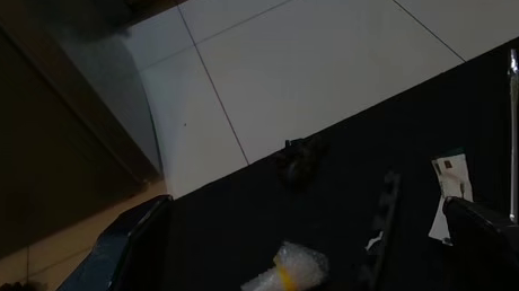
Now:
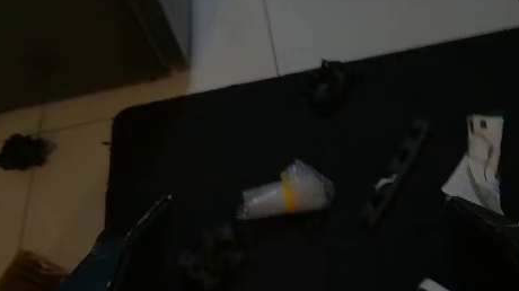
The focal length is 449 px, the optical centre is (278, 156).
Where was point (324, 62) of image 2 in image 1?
[287, 142]
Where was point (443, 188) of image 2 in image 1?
[430, 234]
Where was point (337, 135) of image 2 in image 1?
[318, 208]
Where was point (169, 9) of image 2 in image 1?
[133, 129]
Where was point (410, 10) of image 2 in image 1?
[353, 76]
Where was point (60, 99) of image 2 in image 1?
[43, 238]
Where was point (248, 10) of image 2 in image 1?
[207, 111]
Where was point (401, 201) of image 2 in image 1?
[394, 256]
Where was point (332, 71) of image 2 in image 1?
[297, 148]
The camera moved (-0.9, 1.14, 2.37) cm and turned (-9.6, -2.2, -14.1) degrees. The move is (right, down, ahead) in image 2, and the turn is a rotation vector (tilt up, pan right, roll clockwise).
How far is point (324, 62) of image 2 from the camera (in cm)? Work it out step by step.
In image 1: (287, 142)
Lens distortion: small
Without the rotation = (287, 142) rotated by (9.6, 2.2, 14.1) degrees = (317, 71)
Shift in y = 71 − 62 = 9 px, too small to triangulate
Depth by eye ≈ 72.5 cm
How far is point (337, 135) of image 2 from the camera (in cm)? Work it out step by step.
In image 1: (318, 208)
Lens distortion: small
Without the rotation = (318, 208) rotated by (9.6, 2.2, 14.1) degrees = (330, 144)
Shift in y = 144 − 135 = 9 px, too small to triangulate
Depth by eye ≈ 69.9 cm
